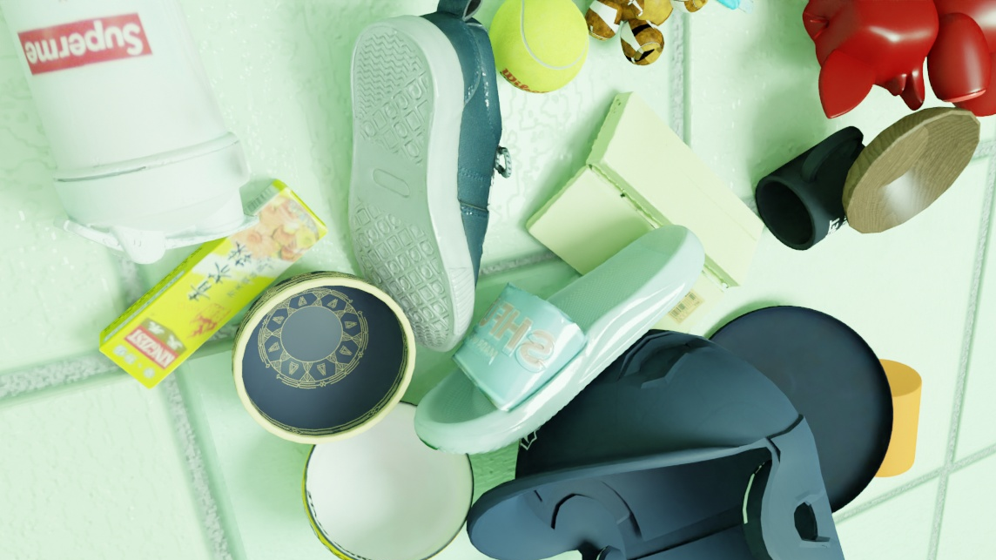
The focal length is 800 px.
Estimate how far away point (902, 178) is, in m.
0.60
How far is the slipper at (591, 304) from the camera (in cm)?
56.0
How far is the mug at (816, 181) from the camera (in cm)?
66.4
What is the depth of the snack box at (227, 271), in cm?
49.8
